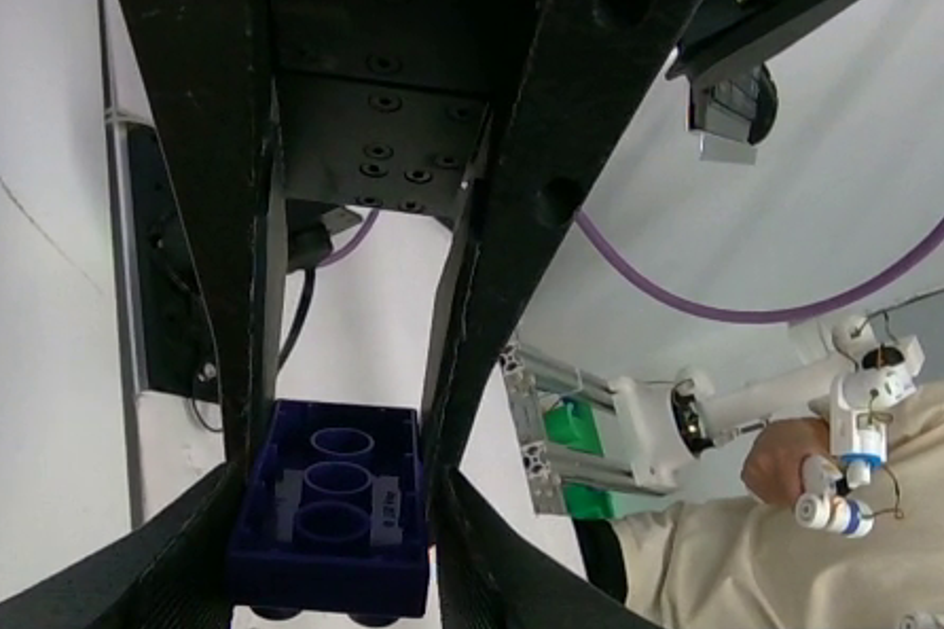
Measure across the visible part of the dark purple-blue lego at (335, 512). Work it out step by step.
Real span ≈ 2.9 cm
Opposite edges: (245, 506), (424, 518)
Apparent span = √((424 - 245)² + (518 - 506)²) = 179 px
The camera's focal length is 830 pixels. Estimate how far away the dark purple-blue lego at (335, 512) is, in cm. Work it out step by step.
Depth = focal length × real span / apparent span = 830 × 2.9 / 179 = 13.4 cm
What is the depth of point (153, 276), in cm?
52.8
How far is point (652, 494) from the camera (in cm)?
111.7
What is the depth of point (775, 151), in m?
1.355
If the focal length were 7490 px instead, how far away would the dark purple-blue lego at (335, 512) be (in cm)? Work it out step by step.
Depth = focal length × real span / apparent span = 7490 × 2.9 / 179 = 121.3 cm
